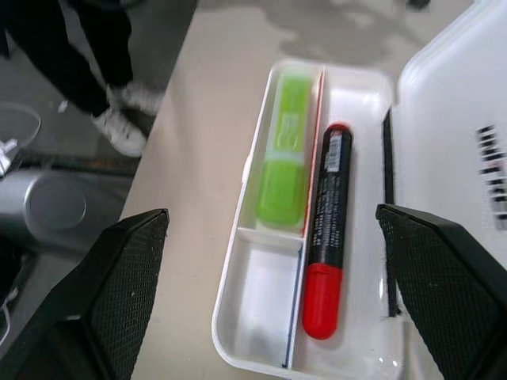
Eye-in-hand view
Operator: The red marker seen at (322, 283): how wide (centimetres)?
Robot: 1.8 centimetres
